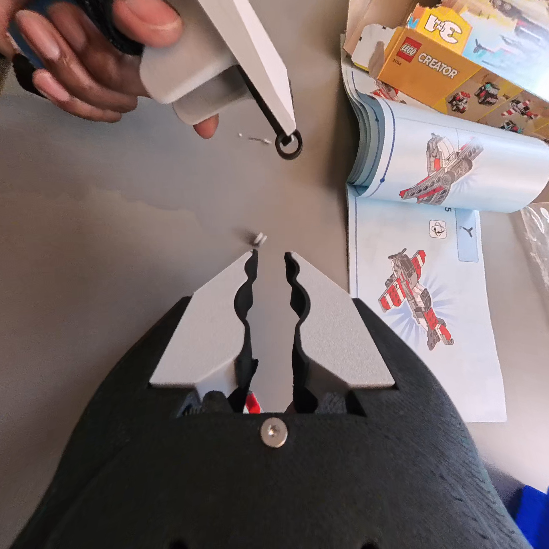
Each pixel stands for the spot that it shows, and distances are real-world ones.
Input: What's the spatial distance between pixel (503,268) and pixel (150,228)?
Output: Roughly 311 millimetres.
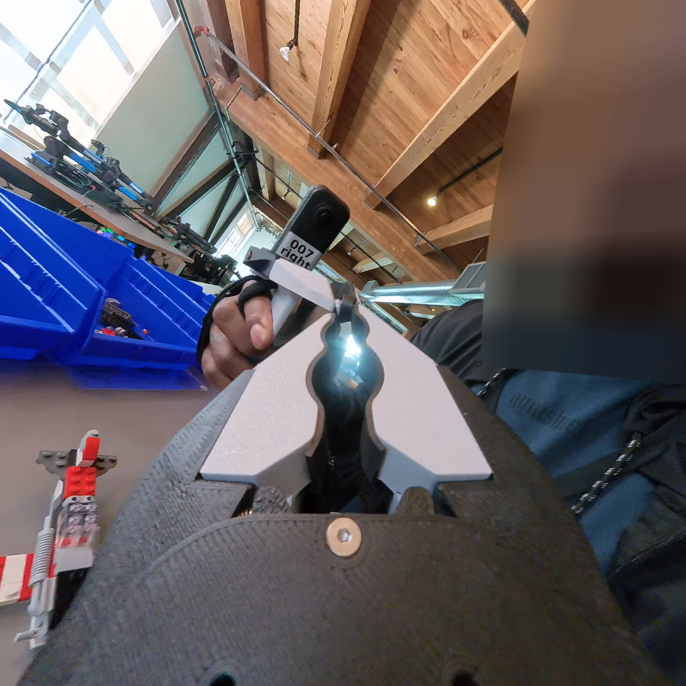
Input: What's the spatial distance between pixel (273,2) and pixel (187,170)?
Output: Roughly 2733 millimetres.
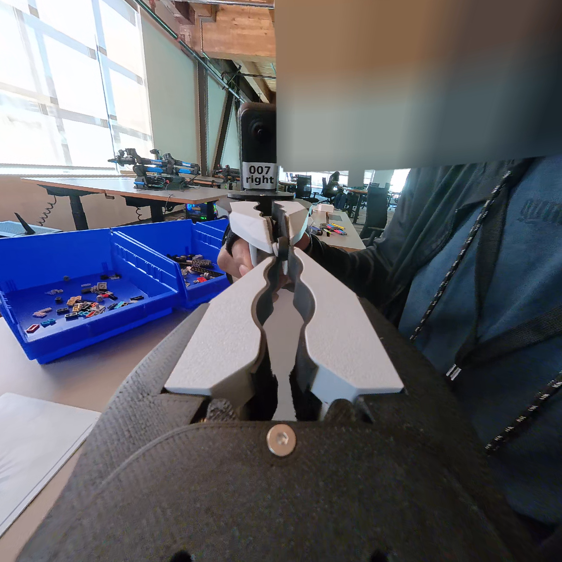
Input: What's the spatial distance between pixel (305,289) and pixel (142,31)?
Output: Roughly 4987 millimetres.
